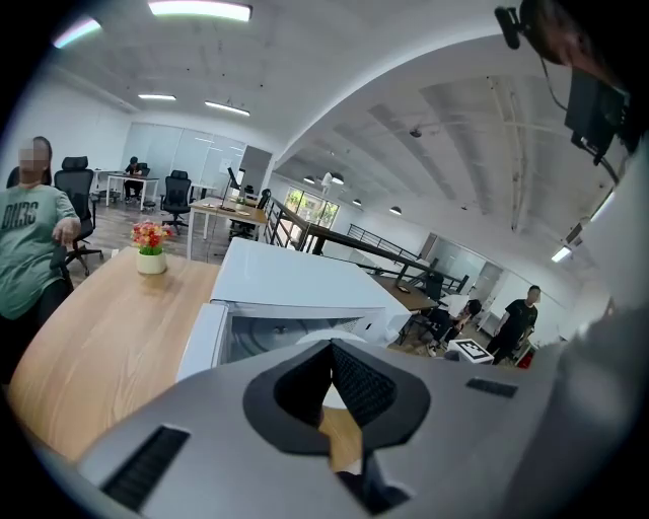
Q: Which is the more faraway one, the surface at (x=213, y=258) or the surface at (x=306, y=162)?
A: the surface at (x=306, y=162)
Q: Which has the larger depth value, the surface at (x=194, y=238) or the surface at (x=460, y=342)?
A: the surface at (x=194, y=238)
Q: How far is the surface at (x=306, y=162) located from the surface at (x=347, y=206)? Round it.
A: 2.2 metres
